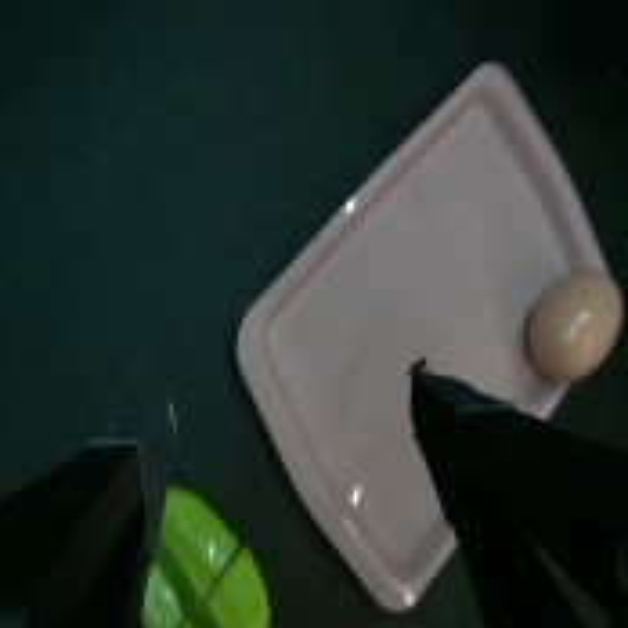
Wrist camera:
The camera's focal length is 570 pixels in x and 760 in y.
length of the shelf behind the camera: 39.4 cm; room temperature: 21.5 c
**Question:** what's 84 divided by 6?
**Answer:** 84 divided by 6 is 14.

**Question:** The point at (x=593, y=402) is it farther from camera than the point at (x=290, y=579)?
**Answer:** yes

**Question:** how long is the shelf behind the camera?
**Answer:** the shelf behind the camera is 39.4 cm long.

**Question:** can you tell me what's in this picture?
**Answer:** a dim view past dark gripper fingers shows a pale tray with a smooth beige egg-like object at its edge, and a shiny bright green object near the bottom on a dark surface.

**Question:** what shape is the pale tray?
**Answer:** it's roughly a four-sided shape with rounded corners and slightly curved ends.

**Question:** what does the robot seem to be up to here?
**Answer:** it seems to be handling or getting ready to handle something on the table, though the exact task isn't clear.

